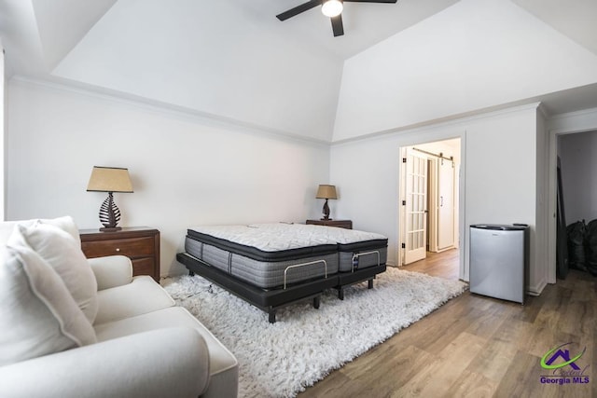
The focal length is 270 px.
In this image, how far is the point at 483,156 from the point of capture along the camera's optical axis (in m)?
3.49

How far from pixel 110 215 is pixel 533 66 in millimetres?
4683

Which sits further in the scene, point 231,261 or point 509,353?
point 231,261

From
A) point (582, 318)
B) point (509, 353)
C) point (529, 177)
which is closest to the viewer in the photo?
point (509, 353)

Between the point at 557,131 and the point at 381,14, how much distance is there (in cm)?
278

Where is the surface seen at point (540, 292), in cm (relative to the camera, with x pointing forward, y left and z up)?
(321, -286, -110)

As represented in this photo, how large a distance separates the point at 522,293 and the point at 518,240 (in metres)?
0.54

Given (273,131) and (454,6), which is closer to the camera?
(454,6)

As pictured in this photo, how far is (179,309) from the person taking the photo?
1.49m

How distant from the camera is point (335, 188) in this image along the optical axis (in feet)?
17.0

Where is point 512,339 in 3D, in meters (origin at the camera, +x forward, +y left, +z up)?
(2.11, -1.66, -1.10)

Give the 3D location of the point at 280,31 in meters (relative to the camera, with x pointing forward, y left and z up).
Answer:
(3.14, 0.21, 1.95)

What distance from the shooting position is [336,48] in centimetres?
356

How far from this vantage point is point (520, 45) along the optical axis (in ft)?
8.81

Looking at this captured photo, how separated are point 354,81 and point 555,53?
86.8 inches

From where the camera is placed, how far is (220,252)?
110 inches

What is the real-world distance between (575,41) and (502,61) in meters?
0.54

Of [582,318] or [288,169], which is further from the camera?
[288,169]

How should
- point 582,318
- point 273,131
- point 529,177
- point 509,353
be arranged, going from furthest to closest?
point 273,131 → point 529,177 → point 582,318 → point 509,353

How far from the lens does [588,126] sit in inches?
129

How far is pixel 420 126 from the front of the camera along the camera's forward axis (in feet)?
13.3

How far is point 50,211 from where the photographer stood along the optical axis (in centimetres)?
287

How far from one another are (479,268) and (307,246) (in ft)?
6.86
